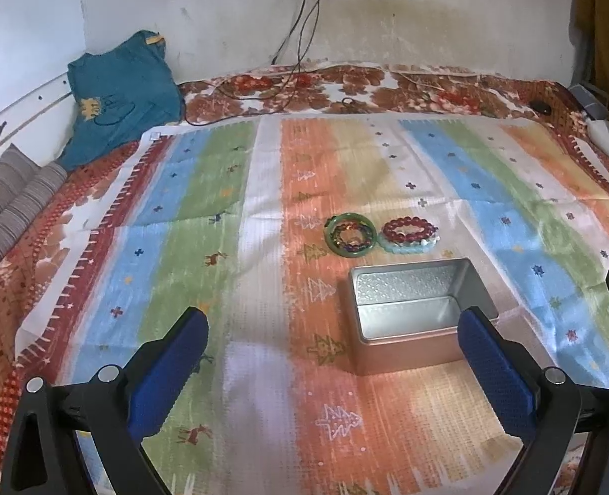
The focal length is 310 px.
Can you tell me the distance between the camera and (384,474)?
0.205m

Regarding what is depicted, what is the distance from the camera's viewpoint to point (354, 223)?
1.516ft

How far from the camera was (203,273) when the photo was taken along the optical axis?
0.401 metres

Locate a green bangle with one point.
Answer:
[350, 234]

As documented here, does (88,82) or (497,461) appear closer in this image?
(497,461)

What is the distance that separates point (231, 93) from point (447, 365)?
969 mm

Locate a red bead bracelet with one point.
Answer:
(408, 231)

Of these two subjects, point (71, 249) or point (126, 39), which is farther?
point (126, 39)

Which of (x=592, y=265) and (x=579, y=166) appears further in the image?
(x=579, y=166)

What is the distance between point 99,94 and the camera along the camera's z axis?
77.0cm

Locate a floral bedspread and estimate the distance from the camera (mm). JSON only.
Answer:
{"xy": [427, 87], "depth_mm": 875}

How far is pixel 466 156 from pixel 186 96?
869mm

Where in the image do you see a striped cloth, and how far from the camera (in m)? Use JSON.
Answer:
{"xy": [276, 205], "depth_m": 0.501}

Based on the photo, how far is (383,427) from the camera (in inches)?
9.56

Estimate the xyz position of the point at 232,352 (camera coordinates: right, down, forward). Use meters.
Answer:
(-0.077, 0.111, 0.308)

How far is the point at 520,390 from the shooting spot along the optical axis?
5.9cm

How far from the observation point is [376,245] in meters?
0.436

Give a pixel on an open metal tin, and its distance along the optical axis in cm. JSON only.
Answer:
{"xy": [420, 313], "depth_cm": 33.4}

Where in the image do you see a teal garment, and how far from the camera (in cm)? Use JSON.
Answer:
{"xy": [122, 100], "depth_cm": 75.6}

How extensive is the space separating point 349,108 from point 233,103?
14.13 inches

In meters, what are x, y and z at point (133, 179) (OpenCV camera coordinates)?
(-0.389, -0.144, 0.604)

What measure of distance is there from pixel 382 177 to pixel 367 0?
2.468 feet

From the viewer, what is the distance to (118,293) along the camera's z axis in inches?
14.77
